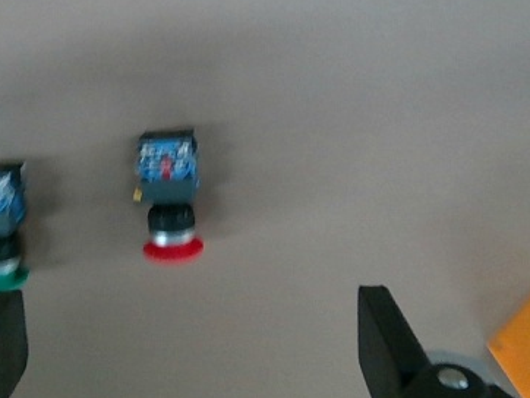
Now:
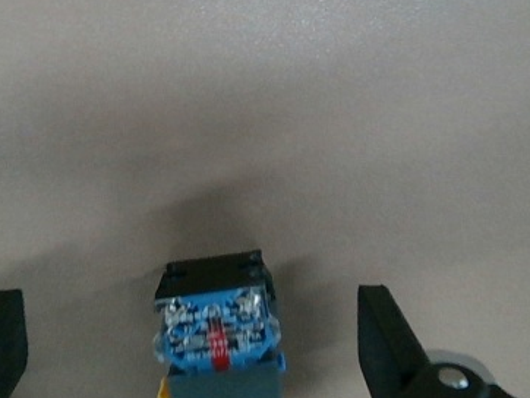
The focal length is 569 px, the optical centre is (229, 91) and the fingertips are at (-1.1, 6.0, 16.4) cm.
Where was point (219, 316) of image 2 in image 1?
[167, 154]
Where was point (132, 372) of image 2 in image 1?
[121, 180]
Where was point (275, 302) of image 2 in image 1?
[199, 152]
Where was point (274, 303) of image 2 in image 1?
[195, 151]
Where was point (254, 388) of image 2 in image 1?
[181, 191]
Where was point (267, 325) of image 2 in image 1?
[189, 161]
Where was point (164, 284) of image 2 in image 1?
[142, 136]
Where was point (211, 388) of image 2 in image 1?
[160, 189]
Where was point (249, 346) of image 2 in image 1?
[180, 170]
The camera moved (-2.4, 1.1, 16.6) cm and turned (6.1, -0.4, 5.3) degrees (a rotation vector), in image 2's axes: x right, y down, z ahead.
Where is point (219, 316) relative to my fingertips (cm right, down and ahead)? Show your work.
Same point in image 1: (167, 154)
Lens distortion: small
Corrected for the turn = (167, 154) rotated by (-6.1, 0.4, -5.3) degrees = (179, 222)
Shift in y = 222 − 316 = -94 px
Pixels from centre = 222 − 91 = 131 px
Depth = (focal length × move down − pixels from centre × move ahead) / shift = (569 × 1.1 − 131 × 16.6) / (-94) = (625.9 − 2174.6) / (-94) = -1548.7 / (-94) = 16.5 cm
Right of the camera = (x − centre x) × depth / focal length = (219 − 229) × 16.5 / 569 = -0.3 cm
Down from the camera = (y − centre y) × depth / focal length = (316 − 91) × 16.5 / 569 = 6.5 cm
From the fingertips = (right, down, depth) − fingertips = (-0.3, 6.5, 16.5) − (-1.1, 6.0, 16.4) = (0.8, 0.5, 0.1) cm
Would the fingertips close on that exact spot? yes
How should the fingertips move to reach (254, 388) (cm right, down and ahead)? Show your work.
Same point in image 1: (181, 191)
Lens distortion: small
Corrected for the turn = (181, 191) rotated by (-6.1, 0.4, -5.3) degrees = (196, 259)
Shift in y = 259 − 388 = -129 px
Pixels from centre = 259 − 91 = 168 px
Depth = (focal length × move down − pixels from centre × move ahead) / shift = (569 × 1.1 − 168 × 16.6) / (-129) = (625.9 − 2788.8) / (-129) = -2162.9 / (-129) = 16.8 cm
Right of the camera = (x − centre x) × depth / focal length = (254 − 229) × 16.8 / 569 = 0.7 cm
Down from the camera = (y − centre y) × depth / focal length = (388 − 91) × 16.8 / 569 = 8.8 cm
From the fingertips = (right, down, depth) − fingertips = (0.7, 8.8, 16.8) − (-1.1, 6.0, 16.4) = (1.8, 2.8, 0.4) cm
Would the fingertips close on that exact spot? no
